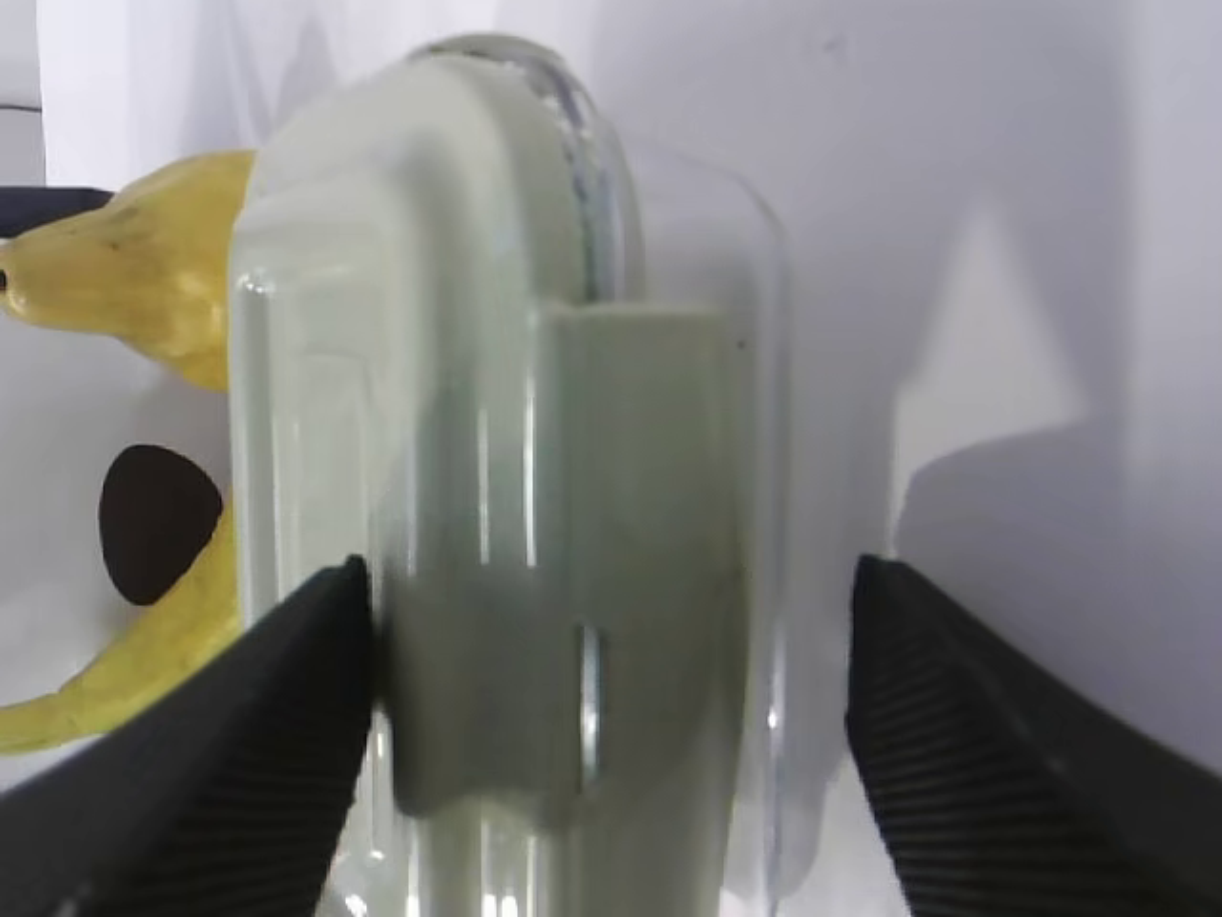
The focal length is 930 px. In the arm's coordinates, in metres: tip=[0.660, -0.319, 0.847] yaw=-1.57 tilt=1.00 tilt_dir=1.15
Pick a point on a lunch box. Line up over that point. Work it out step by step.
Lunch box: at (552, 572)
Going straight down, the gripper lands at: (606, 620)
Offset right in the picture ≈ 0.015 m (measured parallel to the ground, though from here the point appears left of the landing spot)
Offset up in the picture ≈ 0.012 m
Picture right, in the arm's axes = (cos(yaw), sin(yaw)) = (cos(-1.57), sin(-1.57)) = (0.001, -1.000)
Picture up, in the arm's axes = (-sin(yaw), cos(yaw)) = (1.000, 0.001)
Move = offset right × picture right + offset up × picture up = 0.015 × (0.001, -1.000) + 0.012 × (1.000, 0.001) = (0.012, -0.015) m
Target = tip + move = (0.660, -0.319) + (0.012, -0.015) = (0.672, -0.334) m
Distance to move = √(0.012² + (-0.015)²) = 0.019 m
Lined up before moving (within 0.02 m)? 0.019 < 0.02, so yes
